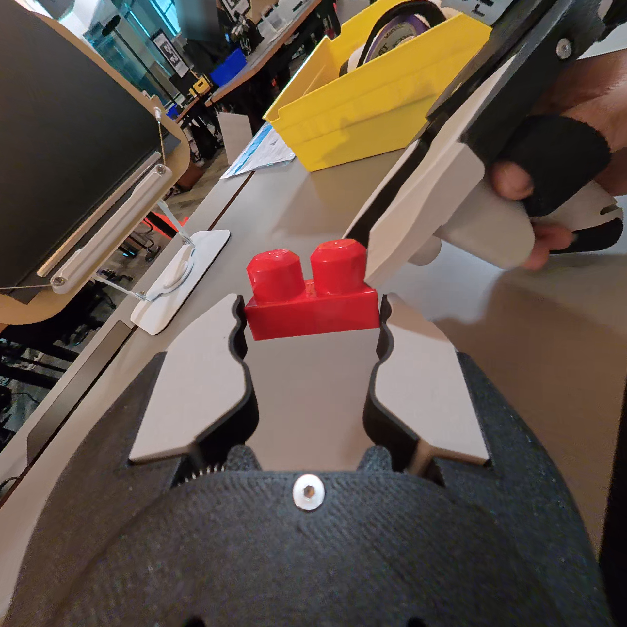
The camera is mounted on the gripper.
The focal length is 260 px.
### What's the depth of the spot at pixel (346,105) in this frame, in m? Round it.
About 0.31 m

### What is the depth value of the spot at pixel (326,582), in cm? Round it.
About 4 cm

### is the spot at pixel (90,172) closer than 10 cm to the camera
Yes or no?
No

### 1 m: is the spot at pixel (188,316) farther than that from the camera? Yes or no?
No

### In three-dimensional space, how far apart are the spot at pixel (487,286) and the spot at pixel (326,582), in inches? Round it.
About 8 in

